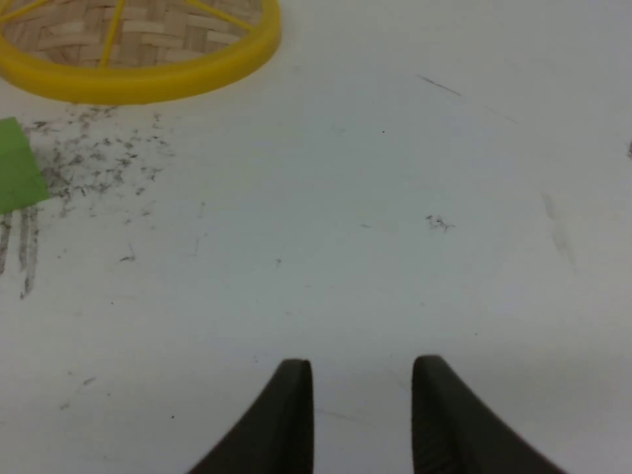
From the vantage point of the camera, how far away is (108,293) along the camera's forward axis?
279 mm

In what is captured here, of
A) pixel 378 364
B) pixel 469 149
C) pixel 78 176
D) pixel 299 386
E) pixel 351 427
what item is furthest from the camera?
pixel 469 149

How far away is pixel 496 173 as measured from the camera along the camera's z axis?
1.152ft

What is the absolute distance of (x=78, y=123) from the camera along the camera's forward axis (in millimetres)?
382

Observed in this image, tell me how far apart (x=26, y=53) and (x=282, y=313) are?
0.273m

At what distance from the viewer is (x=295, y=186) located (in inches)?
13.38

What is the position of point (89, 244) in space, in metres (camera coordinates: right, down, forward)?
(-0.113, 0.004, 0.303)

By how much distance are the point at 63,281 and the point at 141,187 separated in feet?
0.242

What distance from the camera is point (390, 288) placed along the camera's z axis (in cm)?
28.4

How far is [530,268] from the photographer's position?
0.966ft

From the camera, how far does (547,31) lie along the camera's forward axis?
494 mm

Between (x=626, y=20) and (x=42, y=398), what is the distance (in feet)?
1.736

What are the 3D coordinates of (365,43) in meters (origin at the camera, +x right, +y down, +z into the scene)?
(0.039, -0.153, 0.473)

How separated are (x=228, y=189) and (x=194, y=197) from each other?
1.9 cm

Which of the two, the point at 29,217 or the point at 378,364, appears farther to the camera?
the point at 29,217

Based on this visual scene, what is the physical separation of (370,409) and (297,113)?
0.222 m

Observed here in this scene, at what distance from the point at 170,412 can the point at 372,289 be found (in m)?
0.106

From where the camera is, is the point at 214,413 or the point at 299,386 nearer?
the point at 299,386

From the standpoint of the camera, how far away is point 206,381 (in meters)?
0.245

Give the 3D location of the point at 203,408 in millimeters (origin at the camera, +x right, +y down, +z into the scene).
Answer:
(-44, 68, 236)

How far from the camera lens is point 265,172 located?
34.9 centimetres

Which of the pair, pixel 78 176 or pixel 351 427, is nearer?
pixel 351 427

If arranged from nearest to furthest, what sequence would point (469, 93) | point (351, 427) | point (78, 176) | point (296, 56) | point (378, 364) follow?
point (351, 427) → point (378, 364) → point (78, 176) → point (469, 93) → point (296, 56)
